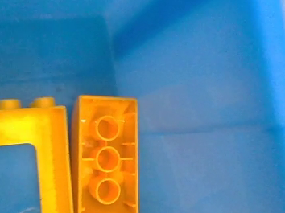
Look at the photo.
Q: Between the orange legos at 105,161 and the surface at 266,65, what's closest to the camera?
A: the surface at 266,65
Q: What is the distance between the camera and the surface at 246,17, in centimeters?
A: around 9.7 cm
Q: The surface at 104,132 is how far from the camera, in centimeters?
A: around 16.0 cm
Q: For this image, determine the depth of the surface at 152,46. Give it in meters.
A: around 0.143 m
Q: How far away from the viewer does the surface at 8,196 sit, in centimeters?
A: around 15.4 cm
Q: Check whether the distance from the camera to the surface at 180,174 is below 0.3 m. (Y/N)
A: Y
